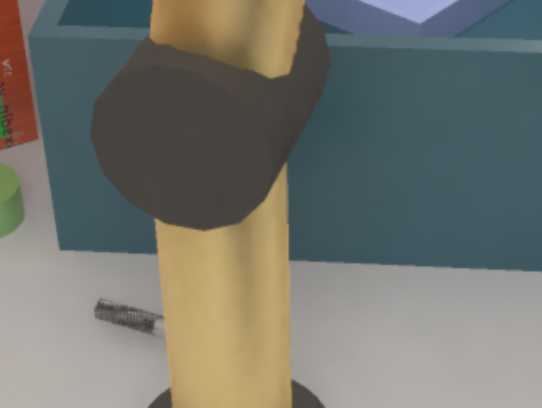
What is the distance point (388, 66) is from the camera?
1.917 feet

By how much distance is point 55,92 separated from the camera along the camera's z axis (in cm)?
61.0

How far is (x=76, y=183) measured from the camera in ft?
2.098

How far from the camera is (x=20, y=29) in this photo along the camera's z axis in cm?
70.4

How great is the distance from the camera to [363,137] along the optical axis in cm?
60.7

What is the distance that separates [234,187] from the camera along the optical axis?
40.4cm

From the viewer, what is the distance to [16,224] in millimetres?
679

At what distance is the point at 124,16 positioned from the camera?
744 mm

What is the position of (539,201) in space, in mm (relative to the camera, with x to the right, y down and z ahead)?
(124, -1, 618)

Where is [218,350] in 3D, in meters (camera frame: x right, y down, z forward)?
(-0.018, 0.051, 0.461)

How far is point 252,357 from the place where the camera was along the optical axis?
0.465 m
